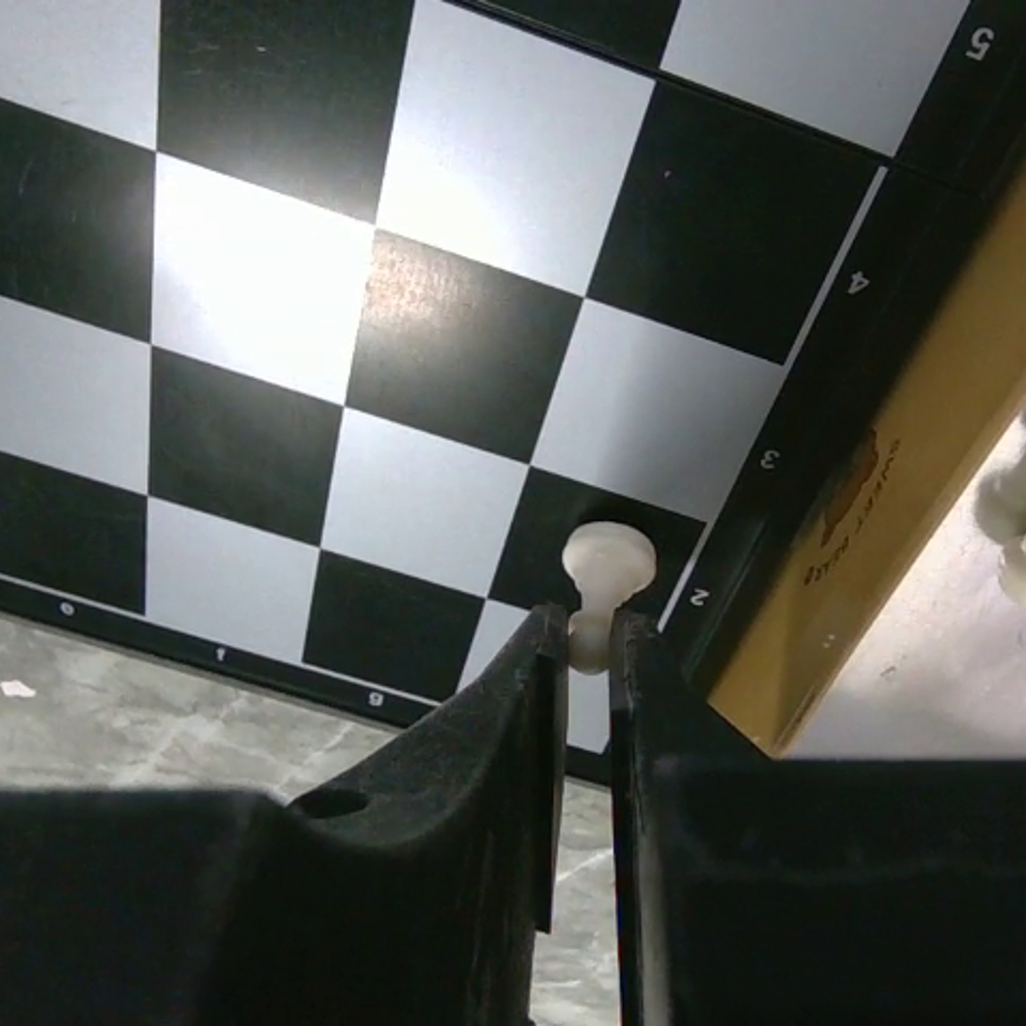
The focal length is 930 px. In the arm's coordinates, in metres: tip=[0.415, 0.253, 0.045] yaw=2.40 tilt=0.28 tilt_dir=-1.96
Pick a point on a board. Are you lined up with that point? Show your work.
Board: pixel (238, 304)
Where the gripper would land: (604, 576)
Error right in the picture ≈ -0.057 m
Error up in the picture ≈ 0.046 m
Picture right, in the arm's axes = (cos(yaw), sin(yaw)) = (cos(2.40), sin(2.40)) = (-0.737, 0.675)
Picture up, in the arm's axes = (-sin(yaw), cos(yaw)) = (-0.675, -0.737)
Move = error right × picture right + error up × picture up = -0.057 × (-0.737, 0.675) + 0.046 × (-0.675, -0.737) = (0.011, -0.072) m
Target = tip + move = (0.415, 0.253) + (0.011, -0.072) = (0.426, 0.181) m
Length of the move = √(0.011² + (-0.072)²) = 0.073 m
Lined up (within 0.02 m)? 0.073 ≥ 0.02, so no
